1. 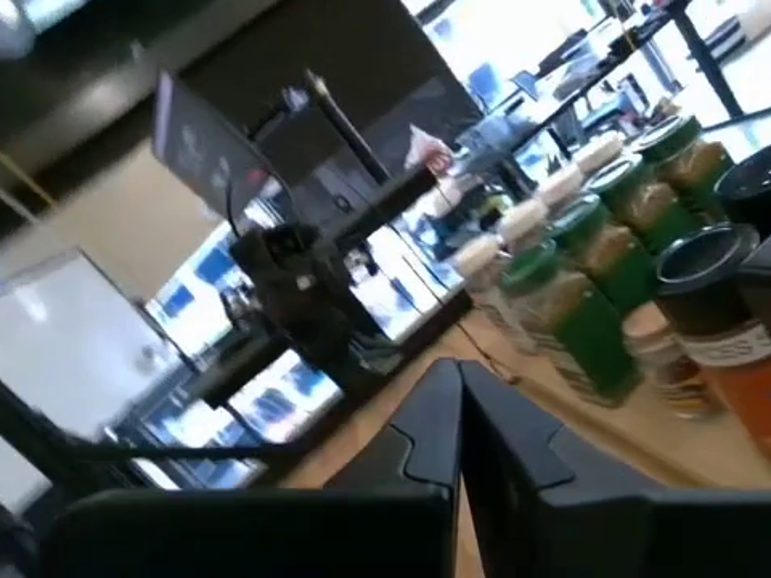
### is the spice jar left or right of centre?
Right.

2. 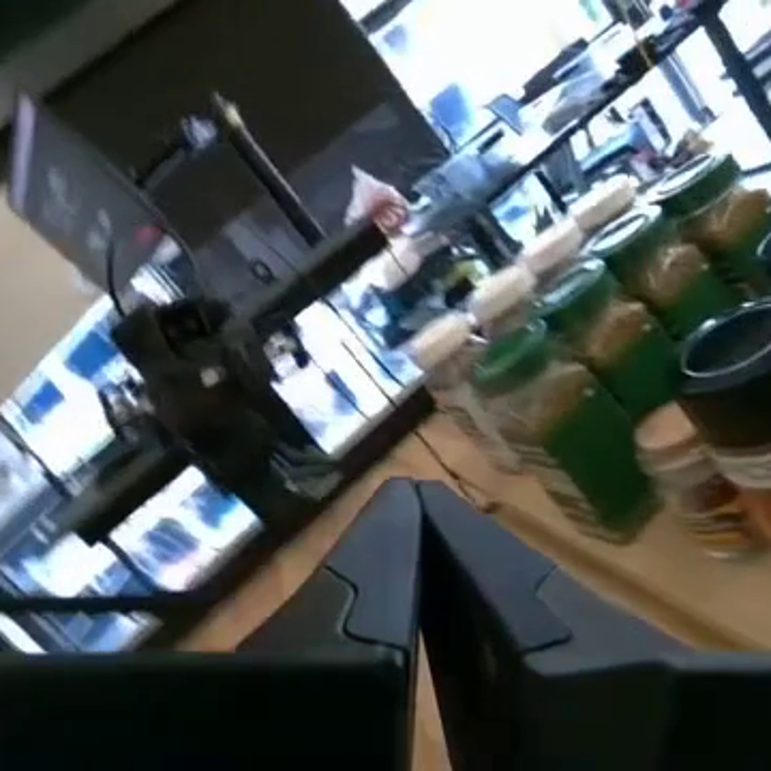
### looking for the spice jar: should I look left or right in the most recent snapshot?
Right.

